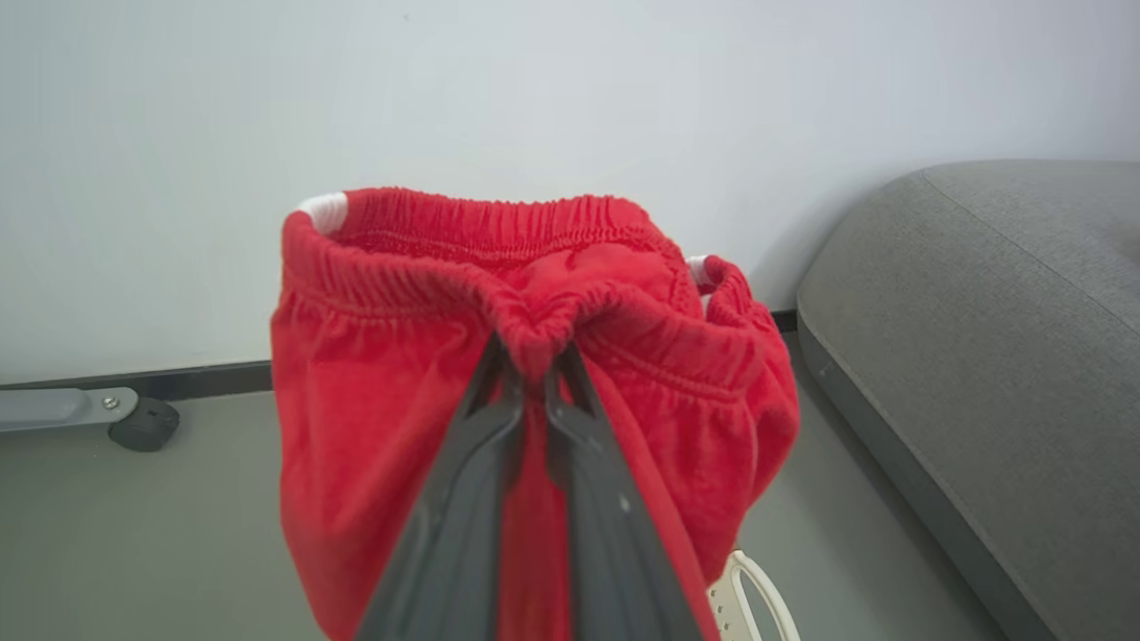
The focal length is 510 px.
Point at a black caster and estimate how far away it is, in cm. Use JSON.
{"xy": [147, 427], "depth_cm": 51.8}
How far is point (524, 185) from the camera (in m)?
0.506
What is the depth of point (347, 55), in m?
0.388
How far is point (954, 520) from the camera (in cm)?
47.9
